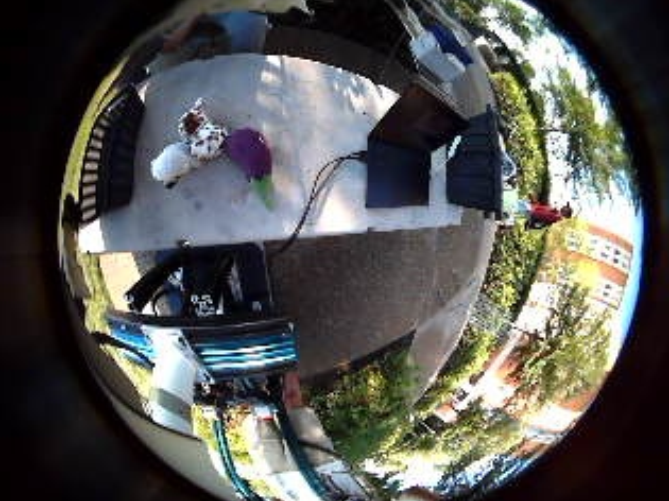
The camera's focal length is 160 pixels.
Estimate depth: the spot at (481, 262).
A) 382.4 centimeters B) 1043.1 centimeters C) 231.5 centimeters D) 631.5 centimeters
C) 231.5 centimeters
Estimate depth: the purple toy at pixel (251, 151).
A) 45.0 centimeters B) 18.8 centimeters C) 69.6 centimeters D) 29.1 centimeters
D) 29.1 centimeters
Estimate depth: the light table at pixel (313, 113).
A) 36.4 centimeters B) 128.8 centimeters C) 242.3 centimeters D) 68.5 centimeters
A) 36.4 centimeters
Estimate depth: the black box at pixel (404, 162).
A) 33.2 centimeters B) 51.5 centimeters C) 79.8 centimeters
B) 51.5 centimeters
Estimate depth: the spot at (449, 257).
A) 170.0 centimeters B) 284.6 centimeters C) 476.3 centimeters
A) 170.0 centimeters
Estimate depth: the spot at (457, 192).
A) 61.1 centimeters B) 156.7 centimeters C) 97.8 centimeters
A) 61.1 centimeters
